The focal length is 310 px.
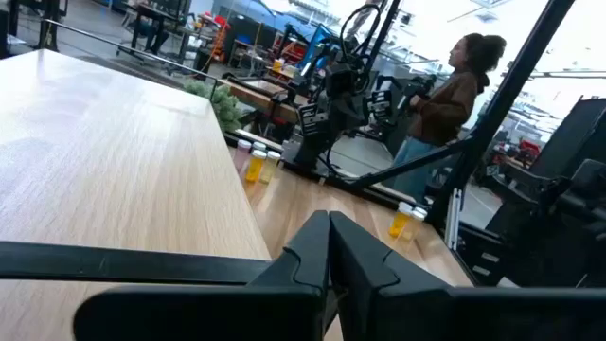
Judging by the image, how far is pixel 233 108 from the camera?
2.051 feet

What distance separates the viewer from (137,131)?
25.3cm

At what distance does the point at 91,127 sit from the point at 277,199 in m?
0.382

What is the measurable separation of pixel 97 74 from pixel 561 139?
11.447 ft

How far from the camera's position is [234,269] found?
150 mm

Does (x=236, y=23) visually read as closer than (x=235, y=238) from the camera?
No

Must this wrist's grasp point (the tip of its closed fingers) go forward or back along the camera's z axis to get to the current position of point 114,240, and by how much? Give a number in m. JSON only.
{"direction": "forward", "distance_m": 0.032}

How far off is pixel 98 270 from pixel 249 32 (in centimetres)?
523.7

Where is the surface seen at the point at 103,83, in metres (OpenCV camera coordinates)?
(-0.216, -0.096, 0.326)

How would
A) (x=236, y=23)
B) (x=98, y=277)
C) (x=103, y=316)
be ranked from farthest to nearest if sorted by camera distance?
(x=236, y=23), (x=98, y=277), (x=103, y=316)

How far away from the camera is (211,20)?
4799mm

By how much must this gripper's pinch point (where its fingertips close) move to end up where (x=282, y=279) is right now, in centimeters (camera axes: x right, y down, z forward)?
(-1.4, 0.2, -5.0)

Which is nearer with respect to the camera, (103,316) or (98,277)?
(103,316)

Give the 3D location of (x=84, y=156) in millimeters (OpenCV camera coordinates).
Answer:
(-138, -10, 190)

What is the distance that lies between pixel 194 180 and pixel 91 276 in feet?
0.349

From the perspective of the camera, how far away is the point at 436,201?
764 mm

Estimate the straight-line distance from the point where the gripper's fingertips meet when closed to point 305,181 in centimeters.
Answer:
61.6

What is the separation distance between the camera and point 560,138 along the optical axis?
275.6 cm

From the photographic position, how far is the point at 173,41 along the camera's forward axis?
4.927 metres

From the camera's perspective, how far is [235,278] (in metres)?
0.146

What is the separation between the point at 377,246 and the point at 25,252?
5.23 inches

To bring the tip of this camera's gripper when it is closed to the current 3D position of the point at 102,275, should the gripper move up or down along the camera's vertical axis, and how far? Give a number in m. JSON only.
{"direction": "down", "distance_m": 0.021}

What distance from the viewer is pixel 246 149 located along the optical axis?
743 mm

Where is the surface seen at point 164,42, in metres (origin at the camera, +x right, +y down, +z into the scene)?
(-2.279, -2.120, 4.934)

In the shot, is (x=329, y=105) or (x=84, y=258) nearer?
(x=84, y=258)

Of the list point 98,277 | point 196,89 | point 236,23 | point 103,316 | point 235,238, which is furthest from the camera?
point 236,23

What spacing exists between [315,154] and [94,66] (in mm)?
480
